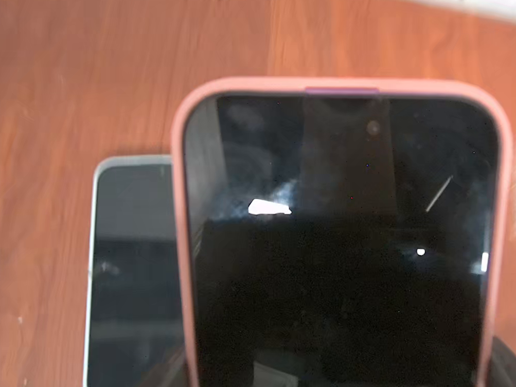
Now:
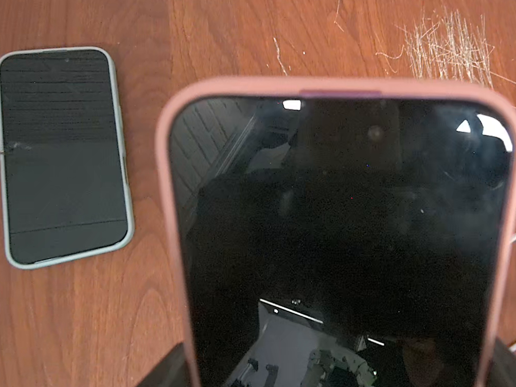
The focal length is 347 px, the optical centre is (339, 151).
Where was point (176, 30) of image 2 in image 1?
hidden
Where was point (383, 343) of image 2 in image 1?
moved
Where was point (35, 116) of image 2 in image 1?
[125, 232]
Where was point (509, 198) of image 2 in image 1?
moved
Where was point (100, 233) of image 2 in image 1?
hidden
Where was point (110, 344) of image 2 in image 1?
out of view
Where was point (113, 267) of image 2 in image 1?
out of view
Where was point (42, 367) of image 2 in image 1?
out of view
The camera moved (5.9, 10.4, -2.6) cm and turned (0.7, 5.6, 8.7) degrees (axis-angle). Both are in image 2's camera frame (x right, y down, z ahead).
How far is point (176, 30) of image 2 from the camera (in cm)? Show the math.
Same point in image 1: hidden, so can't triangulate
Depth by eye ≈ 30.9 cm
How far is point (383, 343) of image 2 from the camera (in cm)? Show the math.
Same point in image 1: it moved, so can't triangulate
Depth by eye ≈ 8.1 cm
